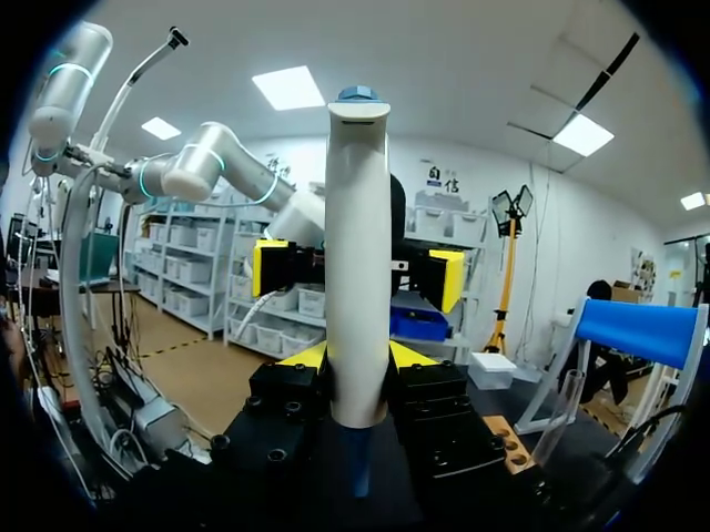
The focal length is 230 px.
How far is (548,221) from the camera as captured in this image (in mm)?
2109

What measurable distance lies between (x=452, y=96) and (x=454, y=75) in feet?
0.921

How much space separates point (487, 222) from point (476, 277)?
1.806 ft

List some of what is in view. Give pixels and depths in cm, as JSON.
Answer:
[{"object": "pipette", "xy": [357, 266], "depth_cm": 8.1}]

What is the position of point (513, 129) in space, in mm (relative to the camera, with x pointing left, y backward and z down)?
(-1575, -1748, -1335)

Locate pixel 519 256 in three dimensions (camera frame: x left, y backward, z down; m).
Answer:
(-1.764, -2.152, -0.027)

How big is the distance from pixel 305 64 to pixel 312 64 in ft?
0.192

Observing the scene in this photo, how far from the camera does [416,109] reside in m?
1.916

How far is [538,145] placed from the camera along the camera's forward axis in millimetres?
1825

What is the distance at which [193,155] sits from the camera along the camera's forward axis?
37.0 cm

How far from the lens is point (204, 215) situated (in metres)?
2.228

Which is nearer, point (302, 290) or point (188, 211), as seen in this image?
point (302, 290)

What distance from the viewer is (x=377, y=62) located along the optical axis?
1.372 meters

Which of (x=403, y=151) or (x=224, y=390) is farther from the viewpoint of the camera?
(x=403, y=151)

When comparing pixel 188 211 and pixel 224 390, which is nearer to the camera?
pixel 224 390

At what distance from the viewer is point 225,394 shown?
4.140 feet

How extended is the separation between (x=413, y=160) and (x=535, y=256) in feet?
5.870

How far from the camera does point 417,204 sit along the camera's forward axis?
2382 millimetres
